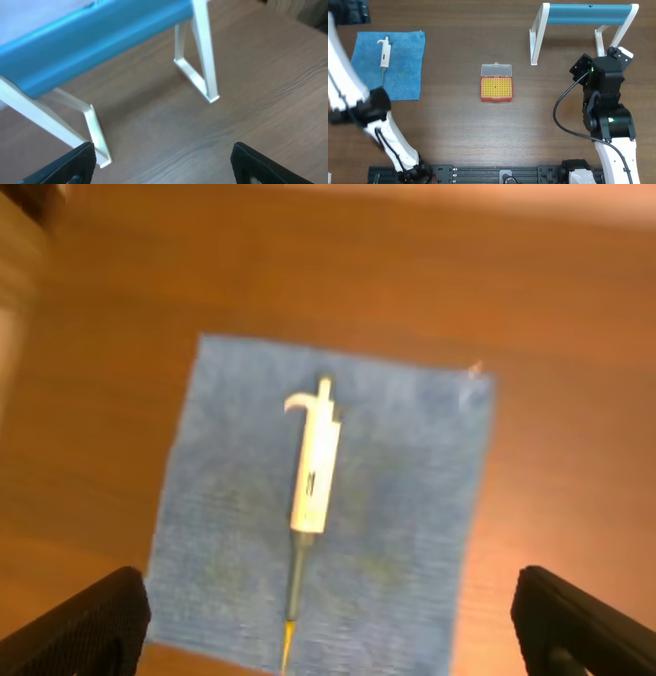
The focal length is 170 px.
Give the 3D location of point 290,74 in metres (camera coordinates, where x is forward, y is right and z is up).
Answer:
(0.402, 0.306, 0.045)

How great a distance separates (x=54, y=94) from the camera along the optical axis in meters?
0.301

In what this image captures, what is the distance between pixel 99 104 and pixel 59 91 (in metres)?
0.150

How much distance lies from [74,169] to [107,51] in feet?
0.588

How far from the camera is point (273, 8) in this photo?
1.746ft

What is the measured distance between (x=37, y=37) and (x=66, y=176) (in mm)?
171

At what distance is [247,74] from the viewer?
1.393 feet

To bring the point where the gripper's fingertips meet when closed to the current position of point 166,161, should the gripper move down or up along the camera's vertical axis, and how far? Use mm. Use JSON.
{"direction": "down", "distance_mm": 114}

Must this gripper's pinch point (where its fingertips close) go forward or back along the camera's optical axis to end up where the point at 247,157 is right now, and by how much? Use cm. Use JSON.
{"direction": "back", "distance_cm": 2.0}

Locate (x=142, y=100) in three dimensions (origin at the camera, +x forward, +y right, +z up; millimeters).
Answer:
(445, -54, -18)

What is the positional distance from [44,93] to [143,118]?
8.95 inches

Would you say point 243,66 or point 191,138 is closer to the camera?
point 191,138

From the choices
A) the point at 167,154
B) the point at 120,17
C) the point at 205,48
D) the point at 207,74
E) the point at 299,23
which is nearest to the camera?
the point at 120,17

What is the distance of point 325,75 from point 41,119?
57.1 cm

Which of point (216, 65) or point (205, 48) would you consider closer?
point (205, 48)

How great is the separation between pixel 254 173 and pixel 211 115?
320mm

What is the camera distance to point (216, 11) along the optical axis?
57.4cm

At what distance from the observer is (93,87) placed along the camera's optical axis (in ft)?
1.637

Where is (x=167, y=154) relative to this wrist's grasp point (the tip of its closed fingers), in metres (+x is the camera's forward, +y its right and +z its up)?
(0.261, 0.008, -0.101)

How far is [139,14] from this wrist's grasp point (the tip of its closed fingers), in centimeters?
17.5

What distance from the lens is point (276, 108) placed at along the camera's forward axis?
0.366m

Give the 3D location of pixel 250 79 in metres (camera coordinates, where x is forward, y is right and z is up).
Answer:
(0.415, 0.218, 0.034)

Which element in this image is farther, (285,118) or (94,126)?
(94,126)

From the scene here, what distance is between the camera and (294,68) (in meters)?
0.408

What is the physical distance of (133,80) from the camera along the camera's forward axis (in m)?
0.485

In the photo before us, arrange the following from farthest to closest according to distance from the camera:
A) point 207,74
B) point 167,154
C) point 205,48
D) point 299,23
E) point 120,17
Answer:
point 299,23 → point 167,154 → point 207,74 → point 205,48 → point 120,17

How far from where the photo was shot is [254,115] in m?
0.367
